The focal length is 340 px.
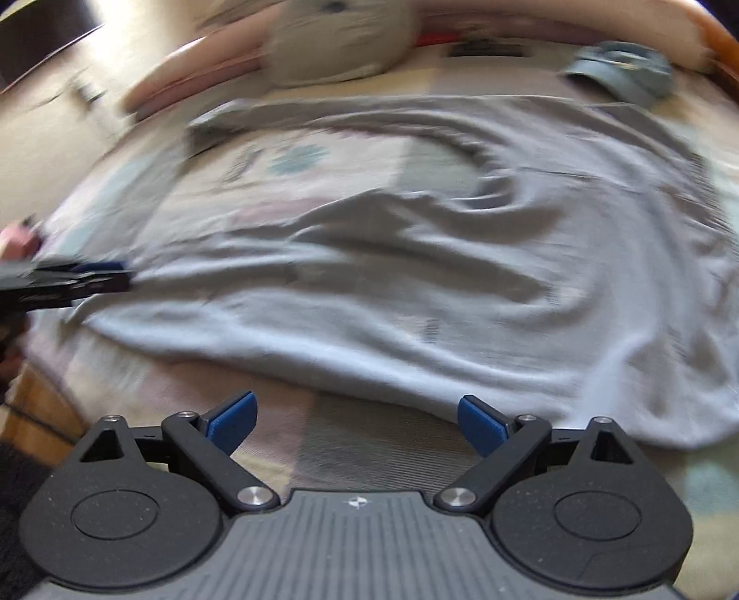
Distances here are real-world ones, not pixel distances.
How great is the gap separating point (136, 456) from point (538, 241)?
0.834 feet

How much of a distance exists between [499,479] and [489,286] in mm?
165

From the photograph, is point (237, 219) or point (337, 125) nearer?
point (237, 219)

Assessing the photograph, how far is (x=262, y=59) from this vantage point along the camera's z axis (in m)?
0.744

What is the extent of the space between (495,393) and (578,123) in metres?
0.322

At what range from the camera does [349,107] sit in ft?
1.341

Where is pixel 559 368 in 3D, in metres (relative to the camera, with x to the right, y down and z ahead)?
(0.115, 0.029, 0.173)

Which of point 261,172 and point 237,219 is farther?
point 261,172

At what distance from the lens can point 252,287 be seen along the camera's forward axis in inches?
10.75

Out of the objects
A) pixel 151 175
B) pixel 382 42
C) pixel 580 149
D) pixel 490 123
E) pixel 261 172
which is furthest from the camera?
pixel 151 175

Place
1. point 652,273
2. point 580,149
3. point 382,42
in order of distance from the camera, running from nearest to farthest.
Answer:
point 652,273
point 580,149
point 382,42

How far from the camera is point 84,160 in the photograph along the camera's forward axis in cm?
124.1

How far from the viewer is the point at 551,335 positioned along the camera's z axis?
183mm

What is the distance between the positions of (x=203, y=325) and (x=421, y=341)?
182 millimetres

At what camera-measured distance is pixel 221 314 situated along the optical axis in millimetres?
270

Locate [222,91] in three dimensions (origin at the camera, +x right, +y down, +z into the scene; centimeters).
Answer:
(-37.5, -62.2, 74.3)

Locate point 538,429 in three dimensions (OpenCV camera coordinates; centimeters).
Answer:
(4.8, 3.0, 7.9)

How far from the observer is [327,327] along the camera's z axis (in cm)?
23.4

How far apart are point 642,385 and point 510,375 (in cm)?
9.1

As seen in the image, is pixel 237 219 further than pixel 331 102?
No

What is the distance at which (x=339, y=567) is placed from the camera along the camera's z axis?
0.131 feet

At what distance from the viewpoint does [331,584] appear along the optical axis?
0.120 feet

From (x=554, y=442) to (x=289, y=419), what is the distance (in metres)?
0.165
